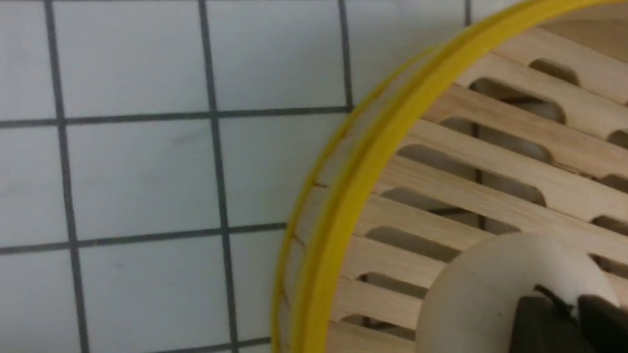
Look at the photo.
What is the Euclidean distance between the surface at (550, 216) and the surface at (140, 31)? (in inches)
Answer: 5.8 in
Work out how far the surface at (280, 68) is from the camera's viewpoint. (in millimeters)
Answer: 196 mm
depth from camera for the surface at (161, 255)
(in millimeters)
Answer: 189 mm
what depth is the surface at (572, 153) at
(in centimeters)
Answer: 18.9 cm
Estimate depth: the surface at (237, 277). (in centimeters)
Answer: 19.3 cm
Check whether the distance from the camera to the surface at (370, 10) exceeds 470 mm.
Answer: no
